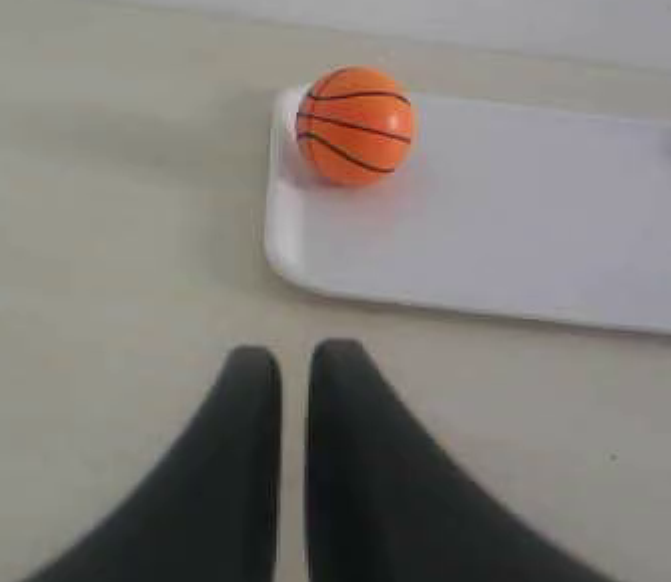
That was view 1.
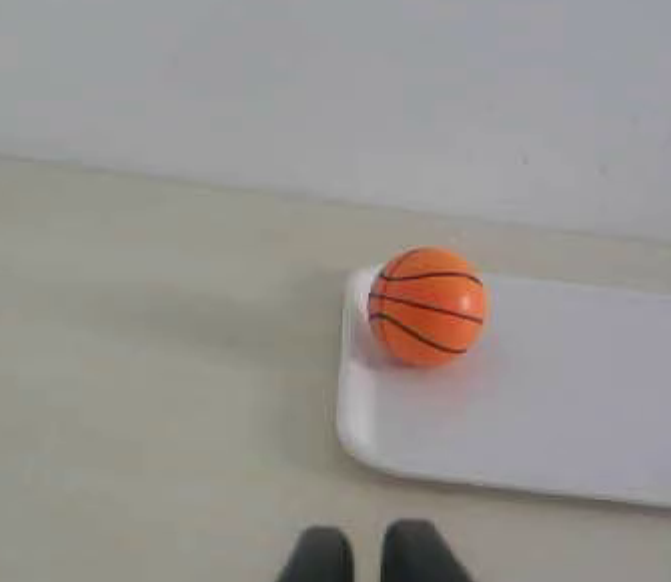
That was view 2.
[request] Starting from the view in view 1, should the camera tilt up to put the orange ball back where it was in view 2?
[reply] yes
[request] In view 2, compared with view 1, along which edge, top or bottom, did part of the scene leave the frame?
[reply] bottom
